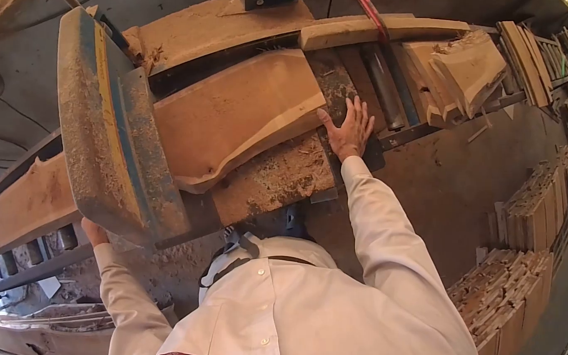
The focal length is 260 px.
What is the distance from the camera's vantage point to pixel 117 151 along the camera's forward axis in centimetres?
36.8

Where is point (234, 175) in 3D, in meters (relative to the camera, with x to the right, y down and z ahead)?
(-0.122, -0.005, 0.623)

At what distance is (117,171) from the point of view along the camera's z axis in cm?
35.1

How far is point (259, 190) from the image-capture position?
63.5 centimetres

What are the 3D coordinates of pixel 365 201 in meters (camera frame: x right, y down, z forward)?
(0.166, 0.046, 0.500)

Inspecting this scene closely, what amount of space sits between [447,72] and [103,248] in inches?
40.72

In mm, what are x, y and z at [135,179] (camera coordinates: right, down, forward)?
(-273, 3, 414)

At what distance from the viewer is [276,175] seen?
648mm

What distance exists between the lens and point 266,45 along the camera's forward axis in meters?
0.599

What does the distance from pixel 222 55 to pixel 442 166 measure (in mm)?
1999

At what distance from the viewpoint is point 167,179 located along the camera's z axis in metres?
0.448

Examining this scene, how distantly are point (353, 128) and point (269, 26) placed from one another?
0.390m

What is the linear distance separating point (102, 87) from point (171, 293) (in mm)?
1467

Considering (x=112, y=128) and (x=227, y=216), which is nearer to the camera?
(x=112, y=128)

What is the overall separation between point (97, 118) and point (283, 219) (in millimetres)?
1353

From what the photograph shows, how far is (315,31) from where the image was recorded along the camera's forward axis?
22.88 inches

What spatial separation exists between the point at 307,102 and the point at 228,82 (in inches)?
8.07

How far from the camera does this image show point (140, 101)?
1.480 feet

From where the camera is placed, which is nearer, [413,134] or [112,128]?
[112,128]

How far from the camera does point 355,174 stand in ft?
1.813
